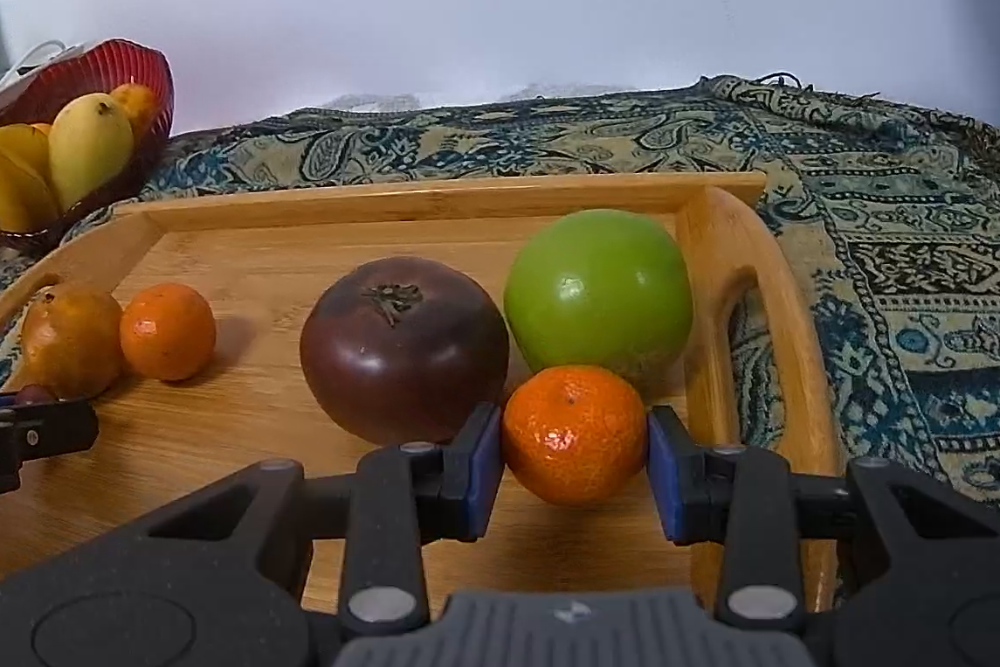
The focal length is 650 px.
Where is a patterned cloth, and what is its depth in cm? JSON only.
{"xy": [992, 348], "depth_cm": 22.3}
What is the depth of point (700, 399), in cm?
20.0
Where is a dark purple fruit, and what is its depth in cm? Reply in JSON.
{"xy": [405, 343], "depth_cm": 17.9}
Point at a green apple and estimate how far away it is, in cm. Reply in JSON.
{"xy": [599, 284], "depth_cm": 18.2}
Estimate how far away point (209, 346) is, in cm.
22.8
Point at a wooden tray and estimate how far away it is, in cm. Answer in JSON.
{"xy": [259, 253], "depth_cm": 30.6}
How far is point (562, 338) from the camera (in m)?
0.183
